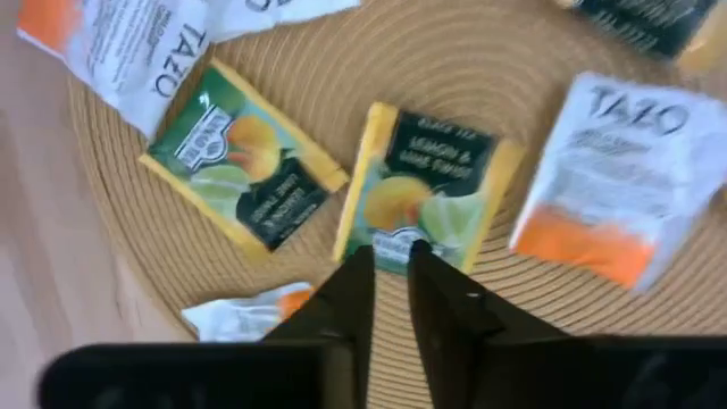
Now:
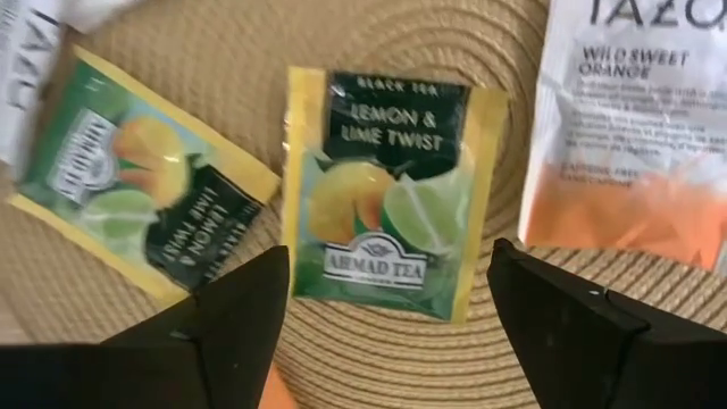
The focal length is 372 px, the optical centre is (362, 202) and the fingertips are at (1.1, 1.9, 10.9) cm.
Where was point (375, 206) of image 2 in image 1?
[415, 209]
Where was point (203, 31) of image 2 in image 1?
[310, 58]
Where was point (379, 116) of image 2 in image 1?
[431, 147]
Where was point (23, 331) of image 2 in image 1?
[130, 250]
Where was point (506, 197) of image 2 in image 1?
[505, 217]
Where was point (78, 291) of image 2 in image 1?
[176, 229]
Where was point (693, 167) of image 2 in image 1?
[635, 221]
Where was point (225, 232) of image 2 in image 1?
[301, 208]
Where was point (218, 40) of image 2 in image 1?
[319, 67]
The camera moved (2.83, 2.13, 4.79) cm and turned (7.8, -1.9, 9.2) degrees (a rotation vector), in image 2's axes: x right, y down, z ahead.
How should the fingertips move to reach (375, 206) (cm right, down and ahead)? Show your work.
Same point in image 1: (415, 209)
Lens distortion: small
Corrected for the turn = (415, 209) rotated by (-7.8, 1.9, -9.2) degrees = (433, 250)
Parallax in x = 433 − 375 = 58 px
Pixels from centre = 433 − 362 = 71 px
Depth = (focal length × move right − pixels from centre × move ahead) ÷ parallax = (372 × 2.83 − 71 × 4.79) ÷ 58 = (1052.76 − 340.09) ÷ 58 = 712.67 ÷ 58 = 12.3 cm
Right of the camera = (x − centre x) × depth ÷ focal length = (375 − 362) × 12.3 ÷ 372 = 0.4 cm
Down from the camera = (y − centre y) × depth ÷ focal length = (206 − 202) × 12.3 ÷ 372 = 0.1 cm
From the fingertips = (right, down, depth) − fingertips = (0.4, 0.1, 12.3) − (1.1, 1.9, 10.9) = (-0.7, -1.8, 1.4) cm
If I closed now, would that point be between the fingertips? no
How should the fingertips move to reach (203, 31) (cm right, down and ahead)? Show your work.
Same point in image 1: (310, 58)
Lens distortion: small
Corrected for the turn = (310, 58) rotated by (-7.8, 1.9, -9.2) degrees = (307, 123)
Parallax in x = 307 − 203 = 104 px
Pixels from centre = 307 − 362 = -55 px
Depth = (focal length × move right − pixels from centre × move ahead) ÷ parallax = (372 × 2.83 − (-55) × 4.79) ÷ 104 = (1052.76 − (-263.45)) ÷ 104 = 1316.21 ÷ 104 = 12.7 cm
Right of the camera = (x − centre x) × depth ÷ focal length = (203 − 362) × 12.7 ÷ 372 = -5.4 cm
Down from the camera = (y − centre y) × depth ÷ focal length = (31 − 202) × 12.7 ÷ 372 = -5.8 cm
From the fingertips = (right, down, depth) − fingertips = (-5.4, -5.8, 12.7) − (1.1, 1.9, 10.9) = (-6.5, -7.7, 1.8) cm
If I closed now, would that point be between the fingertips? no
